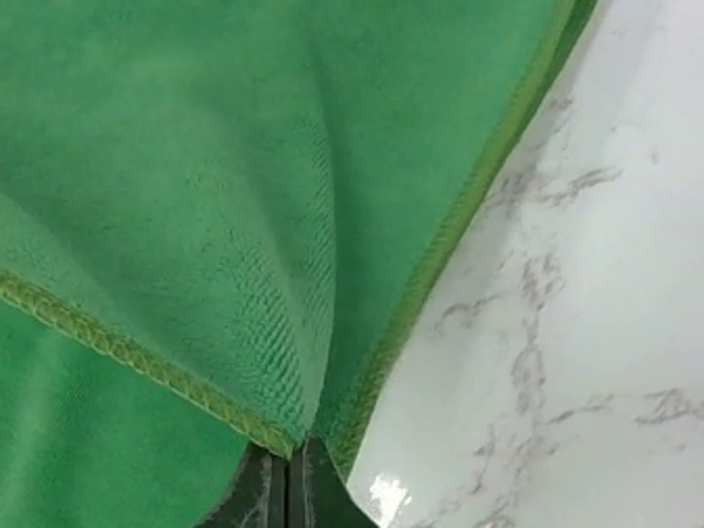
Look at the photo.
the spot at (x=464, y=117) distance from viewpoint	28.6 cm
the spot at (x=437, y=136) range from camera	28.5 cm
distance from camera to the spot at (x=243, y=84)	27.4 cm
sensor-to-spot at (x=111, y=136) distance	26.0 cm
